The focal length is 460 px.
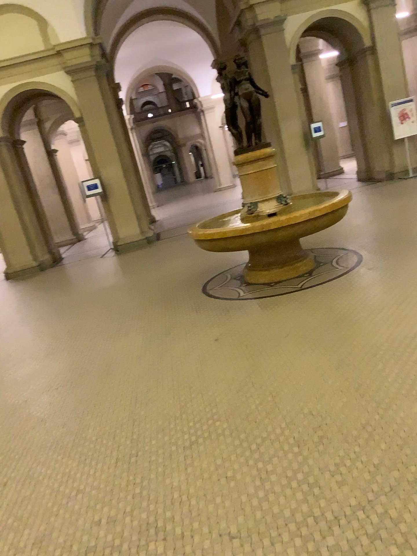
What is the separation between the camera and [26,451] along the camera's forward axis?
300cm

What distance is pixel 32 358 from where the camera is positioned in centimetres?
473

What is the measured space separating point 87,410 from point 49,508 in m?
1.00

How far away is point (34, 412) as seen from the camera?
3.55 metres

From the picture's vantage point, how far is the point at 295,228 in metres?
4.76

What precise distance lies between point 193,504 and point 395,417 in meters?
1.12

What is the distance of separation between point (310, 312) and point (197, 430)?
5.99 ft

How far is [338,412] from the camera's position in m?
2.57

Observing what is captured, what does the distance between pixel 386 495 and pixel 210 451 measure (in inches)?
36.5

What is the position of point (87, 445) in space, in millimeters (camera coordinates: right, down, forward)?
(-754, 1085, 2885)

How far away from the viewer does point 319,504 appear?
6.44 ft

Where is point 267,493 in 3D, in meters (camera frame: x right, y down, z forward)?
(0.27, 1.00, 2.09)

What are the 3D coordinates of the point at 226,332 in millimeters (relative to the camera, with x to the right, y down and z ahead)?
(168, 550, 4199)

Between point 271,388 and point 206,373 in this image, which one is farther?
point 206,373

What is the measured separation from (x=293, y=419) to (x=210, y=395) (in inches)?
27.2

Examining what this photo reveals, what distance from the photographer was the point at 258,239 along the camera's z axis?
15.4ft

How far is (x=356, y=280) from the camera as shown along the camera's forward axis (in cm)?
467

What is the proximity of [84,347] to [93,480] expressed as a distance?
2278mm

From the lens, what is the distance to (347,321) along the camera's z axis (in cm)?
377
